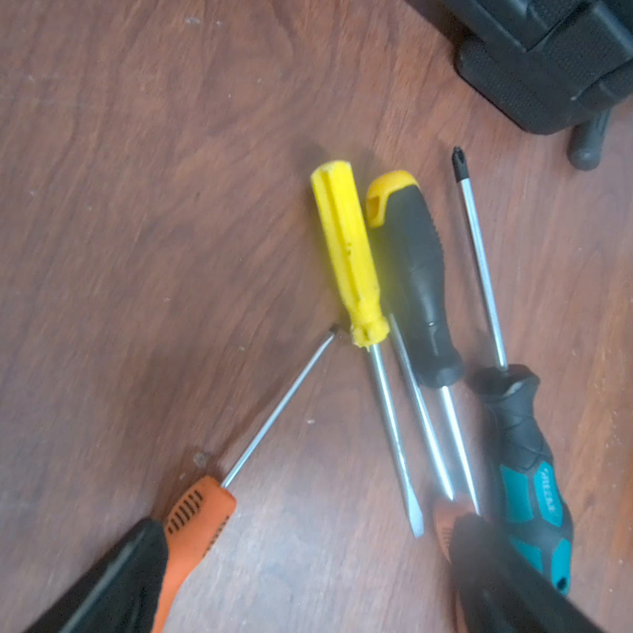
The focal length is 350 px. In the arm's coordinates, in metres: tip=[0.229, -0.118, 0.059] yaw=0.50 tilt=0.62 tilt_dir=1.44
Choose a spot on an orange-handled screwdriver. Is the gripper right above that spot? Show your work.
Orange-handled screwdriver: pixel (197, 510)
Spot straight below the gripper: (262, 460)
Gap right in the image ≈ -0.027 m
Gap up in the image ≈ -0.007 m
Image right, in the arm's axes = (cos(yaw), sin(yaw)) = (cos(0.50), sin(0.50)) = (0.878, 0.479)
Image up, in the arm's axes = (-sin(yaw), cos(yaw)) = (-0.479, 0.878)
Move = gap right * image right + gap up * image up = -0.027 * (0.878, 0.479) + (-0.007) * (-0.479, 0.878) = (-0.020, -0.019) m
New position = tip + move = (0.229, -0.118) + (-0.020, -0.019) = (0.209, -0.137) m
Length of the move = sqrt((-0.020)^2 + (-0.019)^2) = 0.028 m
Lined up (within 0.02 m)? 0.028 >= 0.02, so no
